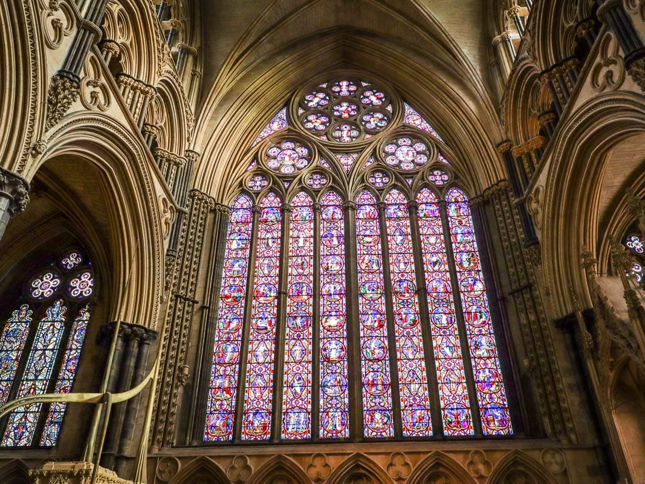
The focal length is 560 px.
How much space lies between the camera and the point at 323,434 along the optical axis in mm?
10946

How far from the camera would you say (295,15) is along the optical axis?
16004 millimetres

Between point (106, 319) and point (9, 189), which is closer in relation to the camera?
point (9, 189)

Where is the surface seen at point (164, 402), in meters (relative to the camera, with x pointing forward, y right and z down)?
(10.67, -3.00, 3.04)

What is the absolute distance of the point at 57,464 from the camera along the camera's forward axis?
14.7 feet

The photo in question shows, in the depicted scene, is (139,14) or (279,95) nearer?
(139,14)

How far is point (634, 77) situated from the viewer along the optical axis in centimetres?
722

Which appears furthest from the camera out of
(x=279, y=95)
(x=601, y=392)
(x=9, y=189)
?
(x=279, y=95)

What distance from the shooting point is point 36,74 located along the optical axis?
24.7 ft

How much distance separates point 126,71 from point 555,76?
27.3 ft

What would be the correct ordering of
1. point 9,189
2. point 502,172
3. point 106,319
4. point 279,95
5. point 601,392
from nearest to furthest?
point 9,189 < point 601,392 < point 106,319 < point 502,172 < point 279,95

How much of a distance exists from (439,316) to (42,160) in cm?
848

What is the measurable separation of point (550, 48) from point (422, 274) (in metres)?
5.45

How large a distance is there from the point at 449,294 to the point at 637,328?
17.3ft

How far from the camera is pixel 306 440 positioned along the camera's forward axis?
10.7m

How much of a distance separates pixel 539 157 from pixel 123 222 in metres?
8.51

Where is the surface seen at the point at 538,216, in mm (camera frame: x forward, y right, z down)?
(11347, 4421, -513)

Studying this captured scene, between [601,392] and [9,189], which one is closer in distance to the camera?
[9,189]

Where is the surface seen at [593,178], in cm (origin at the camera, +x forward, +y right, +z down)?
(1008, 492, -115)

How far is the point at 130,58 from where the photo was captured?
447 inches

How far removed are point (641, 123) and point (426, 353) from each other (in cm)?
610

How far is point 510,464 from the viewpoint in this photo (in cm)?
989

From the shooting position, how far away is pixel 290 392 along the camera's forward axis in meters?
11.5
